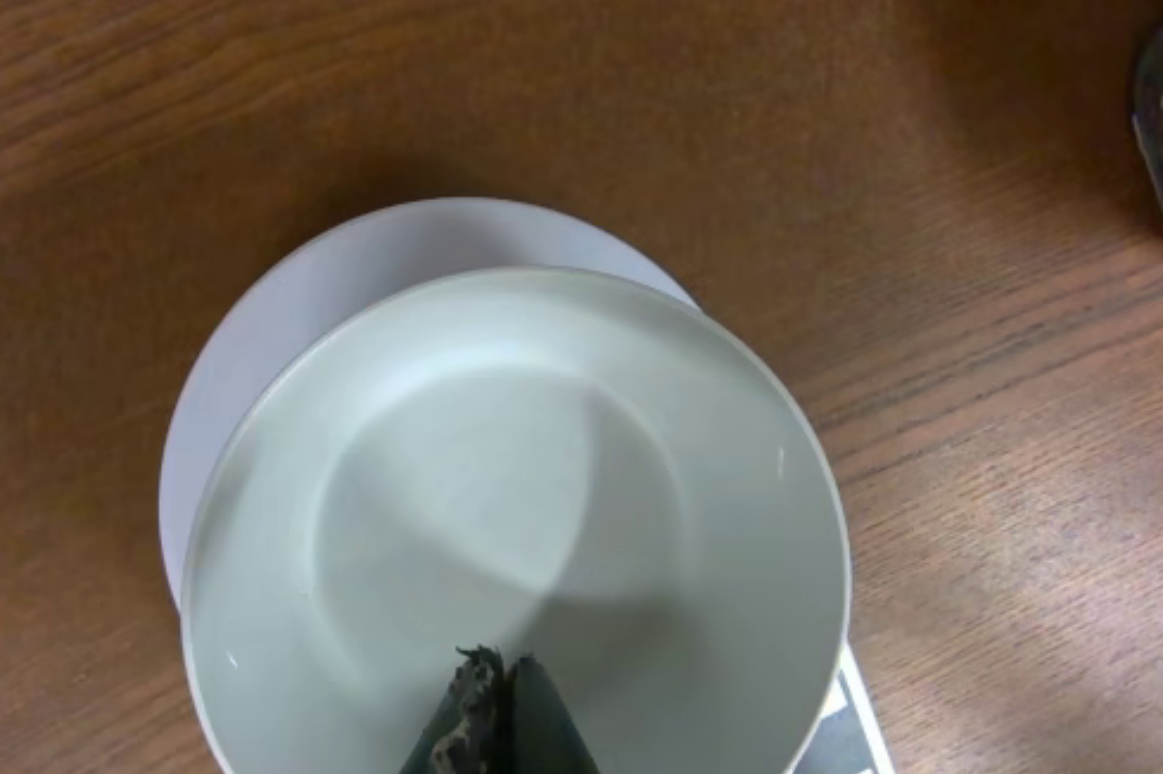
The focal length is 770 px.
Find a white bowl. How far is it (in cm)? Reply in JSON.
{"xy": [520, 476], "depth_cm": 18.1}
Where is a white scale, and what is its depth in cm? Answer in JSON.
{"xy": [418, 243], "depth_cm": 17.6}
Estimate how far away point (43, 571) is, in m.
0.206
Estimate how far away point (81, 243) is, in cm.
20.1
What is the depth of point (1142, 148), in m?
0.240
